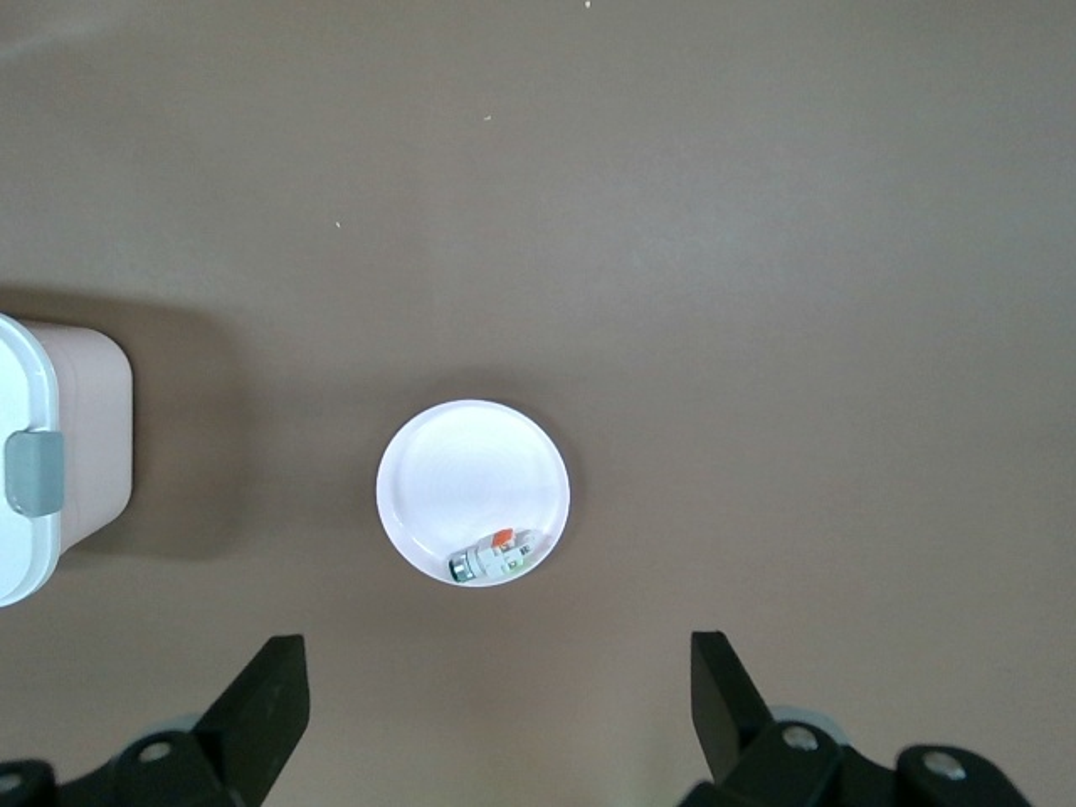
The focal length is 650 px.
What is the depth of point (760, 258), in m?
0.58
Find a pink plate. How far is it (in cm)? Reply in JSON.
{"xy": [463, 471], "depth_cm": 62.5}
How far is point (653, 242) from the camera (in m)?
0.59
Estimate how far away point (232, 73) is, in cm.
57.9
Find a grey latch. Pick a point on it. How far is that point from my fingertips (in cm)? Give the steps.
Where the fingertips would meet: pixel (498, 643), depth: about 16.4 cm
Grey latch: pixel (34, 471), depth: about 48.1 cm
Ahead = object depth - fingertip depth = 48.1 - 16.4 = 31.7 cm
Right of the fingertips: about -36.8 cm
Down from the fingertips: about -1.1 cm
Distance = sqrt(ahead^2 + right^2 + down^2) = sqrt(31.7^2 + (-36.8)^2 + (-1.1)^2) = 48.6 cm
